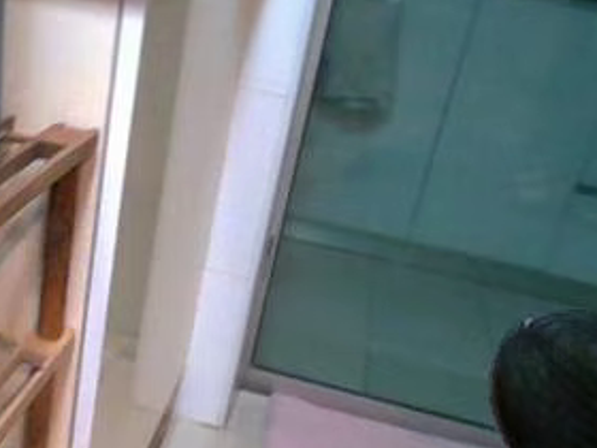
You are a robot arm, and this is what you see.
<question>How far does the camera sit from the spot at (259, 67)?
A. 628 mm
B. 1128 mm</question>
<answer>B.</answer>
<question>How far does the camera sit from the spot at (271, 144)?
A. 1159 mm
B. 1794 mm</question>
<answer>A.</answer>
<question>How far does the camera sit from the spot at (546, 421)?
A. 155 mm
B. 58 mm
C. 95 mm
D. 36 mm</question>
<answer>C.</answer>
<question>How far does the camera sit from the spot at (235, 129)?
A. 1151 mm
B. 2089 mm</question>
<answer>A.</answer>
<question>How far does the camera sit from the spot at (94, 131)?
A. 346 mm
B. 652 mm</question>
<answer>B.</answer>
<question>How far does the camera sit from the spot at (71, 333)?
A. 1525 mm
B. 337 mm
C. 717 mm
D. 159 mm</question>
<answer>C.</answer>
